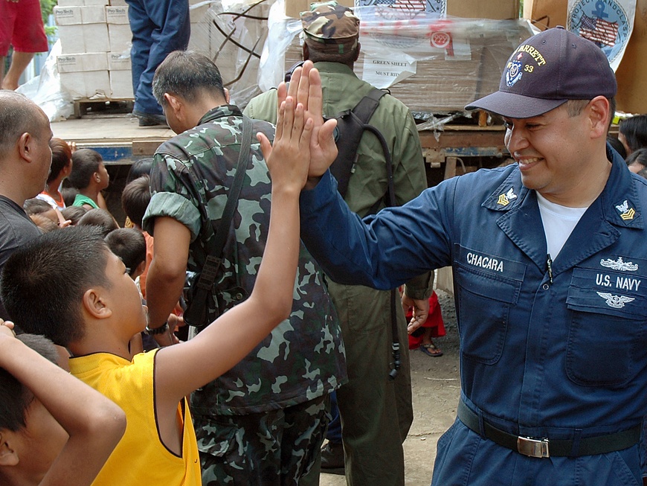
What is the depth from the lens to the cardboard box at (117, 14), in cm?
656.2
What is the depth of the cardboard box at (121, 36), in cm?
659.0
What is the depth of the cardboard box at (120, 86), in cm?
669.5
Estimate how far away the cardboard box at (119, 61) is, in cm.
660.5
